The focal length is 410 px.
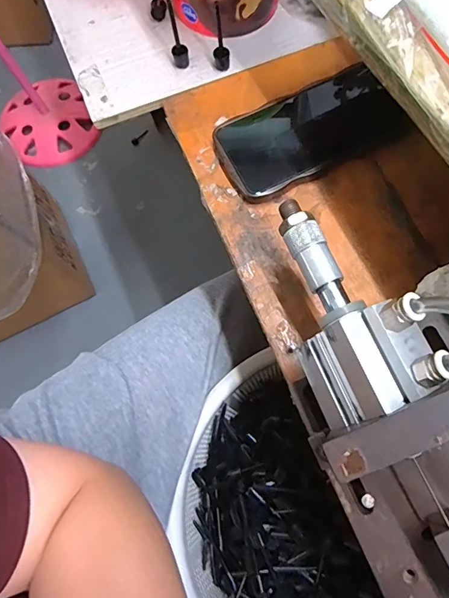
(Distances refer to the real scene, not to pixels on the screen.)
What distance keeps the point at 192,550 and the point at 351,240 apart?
0.37m

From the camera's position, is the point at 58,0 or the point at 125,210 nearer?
the point at 58,0

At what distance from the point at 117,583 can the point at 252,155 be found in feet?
0.95

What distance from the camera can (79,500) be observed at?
220 millimetres

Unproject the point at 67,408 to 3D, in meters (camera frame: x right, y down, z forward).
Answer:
(-0.154, 0.107, 0.433)

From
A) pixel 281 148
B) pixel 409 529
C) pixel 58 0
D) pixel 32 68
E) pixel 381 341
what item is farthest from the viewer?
pixel 32 68

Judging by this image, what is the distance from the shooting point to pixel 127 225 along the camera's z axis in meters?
1.18

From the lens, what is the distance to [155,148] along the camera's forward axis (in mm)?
1194

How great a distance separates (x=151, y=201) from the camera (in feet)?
3.84

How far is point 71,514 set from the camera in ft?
0.70

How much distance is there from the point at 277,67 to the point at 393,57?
191 mm

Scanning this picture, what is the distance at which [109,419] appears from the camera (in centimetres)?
42.9

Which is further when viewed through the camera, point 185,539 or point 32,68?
point 32,68

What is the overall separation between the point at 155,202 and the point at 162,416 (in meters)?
0.84

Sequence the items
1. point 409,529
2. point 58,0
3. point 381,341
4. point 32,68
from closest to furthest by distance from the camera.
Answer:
point 381,341 → point 409,529 → point 58,0 → point 32,68

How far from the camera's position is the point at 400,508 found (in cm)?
24.7

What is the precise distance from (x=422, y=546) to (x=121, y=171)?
116.1cm

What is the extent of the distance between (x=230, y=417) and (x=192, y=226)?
0.72 metres

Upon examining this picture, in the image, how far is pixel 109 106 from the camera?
380 millimetres

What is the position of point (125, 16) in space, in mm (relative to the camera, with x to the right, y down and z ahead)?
(-99, -287, 412)

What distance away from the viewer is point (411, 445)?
186 millimetres

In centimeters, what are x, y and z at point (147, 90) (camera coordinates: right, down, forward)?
(-7.1, -19.6, 38.3)

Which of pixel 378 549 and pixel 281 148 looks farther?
pixel 281 148
